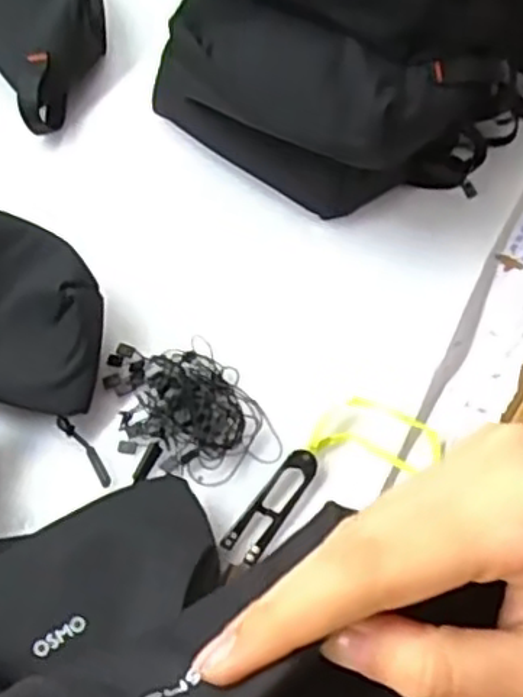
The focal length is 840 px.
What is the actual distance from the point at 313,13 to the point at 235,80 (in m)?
0.06

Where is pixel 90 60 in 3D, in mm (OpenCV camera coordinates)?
(-118, -198, 592)

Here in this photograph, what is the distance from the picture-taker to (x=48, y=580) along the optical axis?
0.41 metres

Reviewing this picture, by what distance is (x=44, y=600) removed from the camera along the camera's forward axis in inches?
15.90

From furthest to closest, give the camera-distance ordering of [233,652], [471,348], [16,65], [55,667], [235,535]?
[16,65], [471,348], [235,535], [55,667], [233,652]

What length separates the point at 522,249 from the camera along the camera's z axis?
0.54m

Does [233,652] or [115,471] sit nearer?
[233,652]

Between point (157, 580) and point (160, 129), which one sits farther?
point (160, 129)

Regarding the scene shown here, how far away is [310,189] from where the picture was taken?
0.53 m

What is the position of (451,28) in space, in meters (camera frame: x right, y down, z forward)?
(0.104, -0.176, 0.476)

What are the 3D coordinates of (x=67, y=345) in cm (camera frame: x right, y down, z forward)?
(-10.8, -0.1, 46.9)

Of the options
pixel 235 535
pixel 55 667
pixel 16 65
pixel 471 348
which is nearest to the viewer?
pixel 55 667

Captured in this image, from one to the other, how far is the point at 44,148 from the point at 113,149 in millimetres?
49

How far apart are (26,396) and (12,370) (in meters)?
0.02

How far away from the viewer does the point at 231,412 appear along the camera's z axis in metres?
0.47

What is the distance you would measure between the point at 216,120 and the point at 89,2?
0.455ft

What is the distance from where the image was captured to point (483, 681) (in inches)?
7.55

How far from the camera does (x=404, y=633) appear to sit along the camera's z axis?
196 mm

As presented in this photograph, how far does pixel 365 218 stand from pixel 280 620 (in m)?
0.39

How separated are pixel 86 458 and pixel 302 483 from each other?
12.2 centimetres

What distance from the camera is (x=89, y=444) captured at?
482 mm

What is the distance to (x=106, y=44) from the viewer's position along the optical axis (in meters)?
0.63

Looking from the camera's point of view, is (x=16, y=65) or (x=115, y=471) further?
(x=16, y=65)
